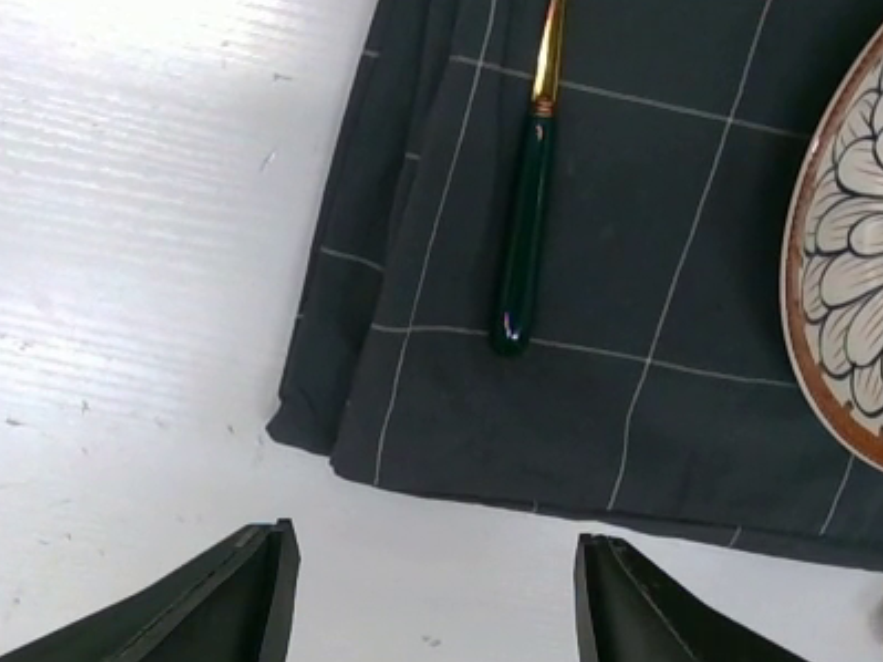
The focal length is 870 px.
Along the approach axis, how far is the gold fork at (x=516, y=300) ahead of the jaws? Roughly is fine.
~6 inches
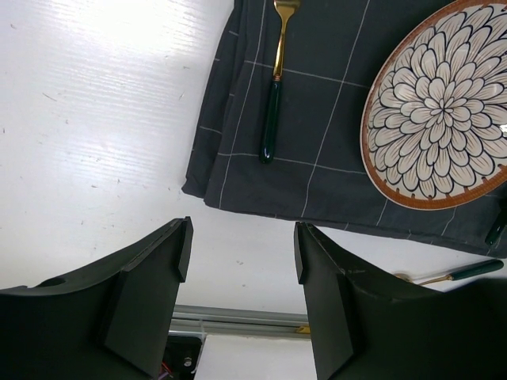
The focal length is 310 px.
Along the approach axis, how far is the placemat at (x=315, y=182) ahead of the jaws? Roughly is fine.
~6 inches
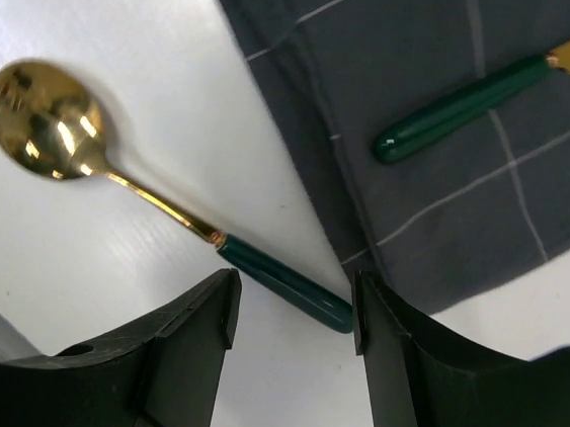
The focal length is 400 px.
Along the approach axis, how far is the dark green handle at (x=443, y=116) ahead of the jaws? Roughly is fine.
~2 inches
